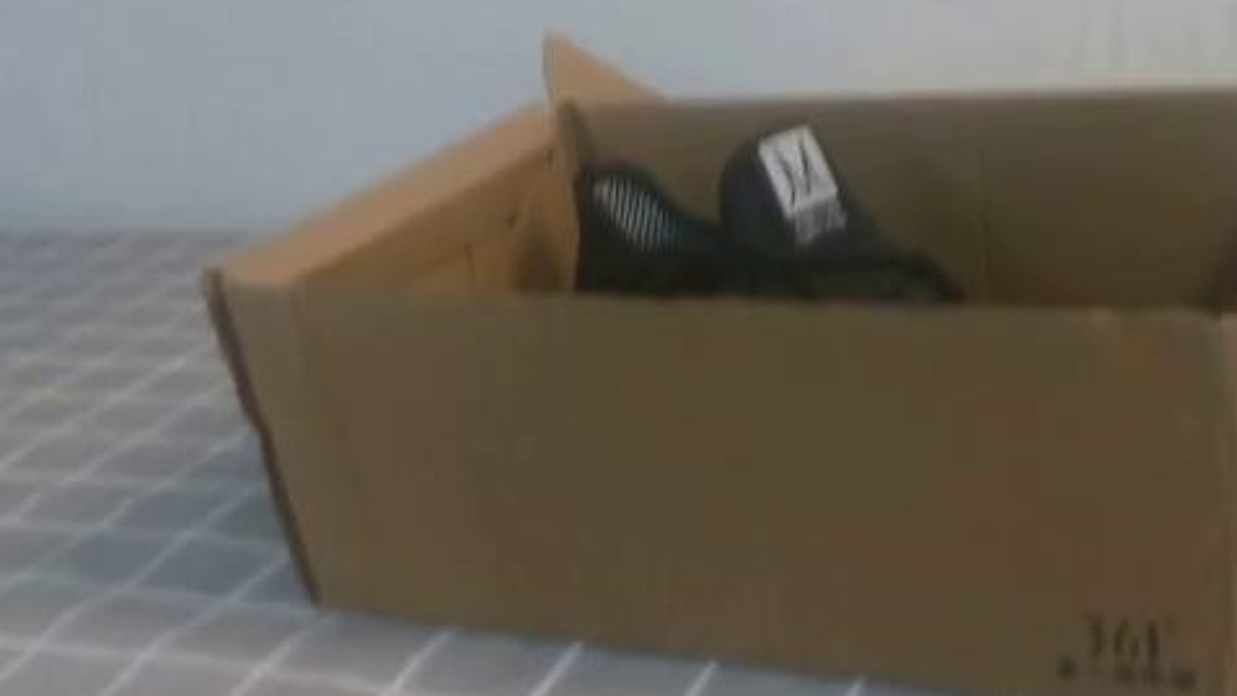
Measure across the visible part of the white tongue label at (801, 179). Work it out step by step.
Physical span ~ 3.7 cm
Opposite edges: (783, 134), (824, 232)
Span in pixels = sqrt((824 - 783)**2 + (232 - 134)**2) = 106 px
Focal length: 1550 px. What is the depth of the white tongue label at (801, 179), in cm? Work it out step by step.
Depth = focal length * physical span / span in pixels = 1550 * 3.7 / 106 = 54.1 cm
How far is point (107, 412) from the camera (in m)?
0.70
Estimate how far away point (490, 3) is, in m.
0.85
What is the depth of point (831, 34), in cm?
79.2
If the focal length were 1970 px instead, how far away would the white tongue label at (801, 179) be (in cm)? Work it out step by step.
Depth = focal length * physical span / span in pixels = 1970 * 3.7 / 106 = 68.8 cm
